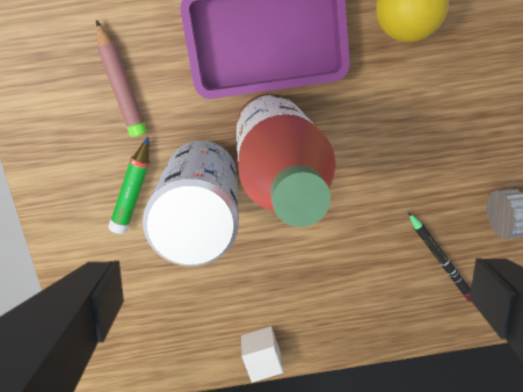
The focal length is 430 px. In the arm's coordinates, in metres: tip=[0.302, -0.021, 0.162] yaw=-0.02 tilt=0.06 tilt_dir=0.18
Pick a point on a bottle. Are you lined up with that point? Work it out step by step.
Bottle: pixel (280, 152)
Spot straight below the gripper: (260, 143)
Offset right in the picture ~ 0.011 m
Offset up in the picture ~ -0.002 m
Picture right, in the arm's axes = (cos(yaw), sin(yaw)) = (cos(-0.02), sin(-0.02)) = (1.000, -0.020)
Picture up, in the arm's axes = (-sin(yaw), cos(yaw)) = (0.020, 1.000)
Move = offset right * picture right + offset up * picture up = 0.011 * (1.000, -0.020) + (-0.002) * (0.020, 1.000) = (0.011, -0.002) m
New position = tip + move = (0.302, -0.021) + (0.011, -0.002) = (0.313, -0.023) m
Length of the move = sqrt(0.011**2 + (-0.002)**2) = 0.011 m
Lined up (within 0.02 m)? 0.011 < 0.02, so yes
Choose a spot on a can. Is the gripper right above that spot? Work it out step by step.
Can: pixel (194, 205)
Spot straight below the gripper: (260, 143)
Offset right in the picture ~ -0.043 m
Offset up in the picture ~ -0.048 m
Picture right, in the arm's axes = (cos(yaw), sin(yaw)) = (cos(-0.02), sin(-0.02)) = (1.000, -0.020)
Picture up, in the arm's axes = (-sin(yaw), cos(yaw)) = (0.020, 1.000)
Move = offset right * picture right + offset up * picture up = -0.043 * (1.000, -0.020) + (-0.048) * (0.020, 1.000) = (-0.044, -0.047) m
New position = tip + move = (0.302, -0.021) + (-0.044, -0.047) = (0.258, -0.068) m
Length of the move = sqrt((-0.044)**2 + (-0.047)**2) = 0.064 m
Lined up (within 0.02 m)? 0.064 >= 0.02, so no
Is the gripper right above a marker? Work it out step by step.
Marker: pixel (120, 82)
Spot straight below the gripper: (260, 143)
Offset right in the picture ~ -0.111 m
Offset up in the picture ~ 0.024 m
Picture right, in the arm's axes = (cos(yaw), sin(yaw)) = (cos(-0.02), sin(-0.02)) = (1.000, -0.020)
Picture up, in the arm's axes = (-sin(yaw), cos(yaw)) = (0.020, 1.000)
Move = offset right * picture right + offset up * picture up = -0.111 * (1.000, -0.020) + 0.024 * (0.020, 1.000) = (-0.111, 0.026) m
New position = tip + move = (0.302, -0.021) + (-0.111, 0.026) = (0.191, 0.005) m
Length of the move = sqrt((-0.111)**2 + 0.026**2) = 0.114 m
Lined up (within 0.02 m)? 0.114 >= 0.02, so no
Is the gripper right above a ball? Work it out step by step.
Ball: pixel (412, 5)
Spot straight below the gripper: (260, 143)
Offset right in the picture ~ 0.123 m
Offset up in the picture ~ 0.085 m
Picture right, in the arm's axes = (cos(yaw), sin(yaw)) = (cos(-0.02), sin(-0.02)) = (1.000, -0.020)
Picture up, in the arm's axes = (-sin(yaw), cos(yaw)) = (0.020, 1.000)
Move = offset right * picture right + offset up * picture up = 0.123 * (1.000, -0.020) + 0.085 * (0.020, 1.000) = (0.125, 0.083) m
New position = tip + move = (0.302, -0.021) + (0.125, 0.083) = (0.427, 0.062) m
Length of the move = sqrt(0.125**2 + 0.083**2) = 0.150 m
Lined up (within 0.02 m)? 0.150 >= 0.02, so no
